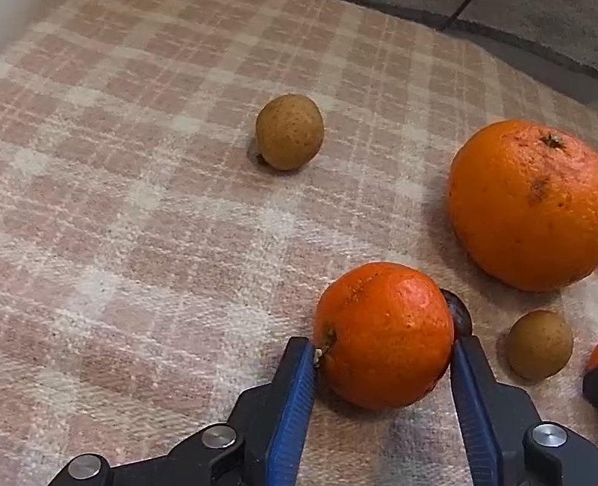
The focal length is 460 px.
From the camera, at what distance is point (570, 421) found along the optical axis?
0.14 m

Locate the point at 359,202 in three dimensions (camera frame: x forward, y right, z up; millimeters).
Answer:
(178, 23, 16)

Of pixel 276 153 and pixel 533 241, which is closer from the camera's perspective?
pixel 533 241

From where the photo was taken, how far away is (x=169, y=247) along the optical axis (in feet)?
0.48

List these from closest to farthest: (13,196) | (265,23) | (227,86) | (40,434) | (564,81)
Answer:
1. (40,434)
2. (13,196)
3. (227,86)
4. (265,23)
5. (564,81)

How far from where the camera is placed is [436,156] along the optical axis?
20.6 centimetres

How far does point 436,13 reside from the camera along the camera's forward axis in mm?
293

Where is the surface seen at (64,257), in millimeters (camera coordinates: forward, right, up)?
(134, -76, -5)

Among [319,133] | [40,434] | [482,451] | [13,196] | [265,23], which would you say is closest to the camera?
[482,451]

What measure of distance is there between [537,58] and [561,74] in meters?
0.03

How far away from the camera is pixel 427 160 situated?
203 millimetres

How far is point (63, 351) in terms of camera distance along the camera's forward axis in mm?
116

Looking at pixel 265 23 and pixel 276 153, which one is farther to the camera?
pixel 265 23

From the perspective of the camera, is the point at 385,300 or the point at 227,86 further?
the point at 227,86

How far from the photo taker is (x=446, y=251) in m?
0.17

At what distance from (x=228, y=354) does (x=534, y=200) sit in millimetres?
111

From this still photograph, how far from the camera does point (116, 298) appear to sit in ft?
0.43

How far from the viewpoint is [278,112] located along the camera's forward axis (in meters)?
0.17

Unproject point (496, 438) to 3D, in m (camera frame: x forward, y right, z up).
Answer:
(0.075, 0.035, -0.037)

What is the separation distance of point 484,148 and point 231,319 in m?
0.11

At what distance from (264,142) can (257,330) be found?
0.232 feet

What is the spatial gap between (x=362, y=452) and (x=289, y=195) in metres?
0.09

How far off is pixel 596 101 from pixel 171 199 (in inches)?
13.42
